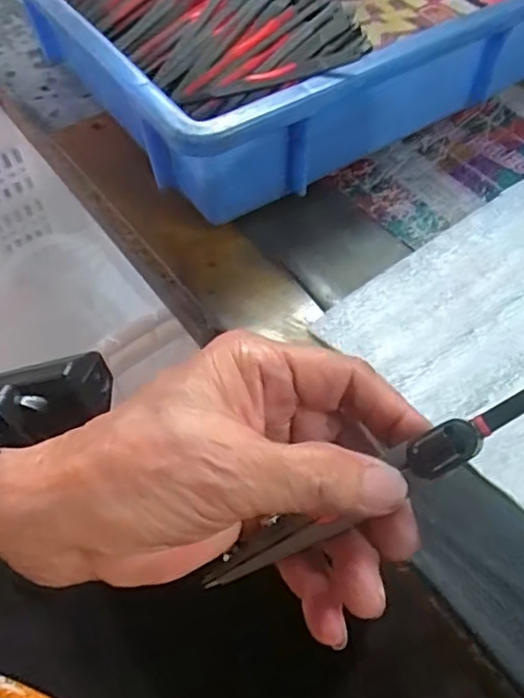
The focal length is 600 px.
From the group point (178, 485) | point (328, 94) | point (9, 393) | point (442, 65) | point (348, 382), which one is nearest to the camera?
point (178, 485)

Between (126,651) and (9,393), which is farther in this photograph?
(126,651)

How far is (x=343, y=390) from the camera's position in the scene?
0.675ft

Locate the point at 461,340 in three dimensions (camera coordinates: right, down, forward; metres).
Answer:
(0.099, -0.005, 0.296)

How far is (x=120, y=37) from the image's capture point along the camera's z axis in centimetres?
35.9

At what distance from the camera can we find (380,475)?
0.191 m

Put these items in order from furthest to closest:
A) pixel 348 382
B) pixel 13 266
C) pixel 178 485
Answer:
pixel 13 266
pixel 348 382
pixel 178 485

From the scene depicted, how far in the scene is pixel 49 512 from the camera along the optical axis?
18.2 centimetres

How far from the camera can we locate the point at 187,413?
0.187 meters

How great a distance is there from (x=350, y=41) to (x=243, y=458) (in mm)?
233

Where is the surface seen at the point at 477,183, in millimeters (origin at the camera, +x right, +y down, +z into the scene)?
(134, -103, 363)

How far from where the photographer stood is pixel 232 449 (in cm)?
18.0

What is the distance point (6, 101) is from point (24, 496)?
37.2cm

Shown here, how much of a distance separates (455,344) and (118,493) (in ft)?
0.607

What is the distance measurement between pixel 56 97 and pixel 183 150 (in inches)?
8.50

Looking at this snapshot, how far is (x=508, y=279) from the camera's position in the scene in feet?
1.046

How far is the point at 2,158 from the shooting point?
64.6cm

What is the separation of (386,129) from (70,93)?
23.5 centimetres

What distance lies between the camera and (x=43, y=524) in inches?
7.21

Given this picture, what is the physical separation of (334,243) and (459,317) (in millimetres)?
81

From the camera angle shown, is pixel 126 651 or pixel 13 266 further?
pixel 13 266

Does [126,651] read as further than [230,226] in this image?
Yes

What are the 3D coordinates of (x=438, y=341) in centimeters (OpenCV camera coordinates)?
(8.7, -0.4, 29.4)
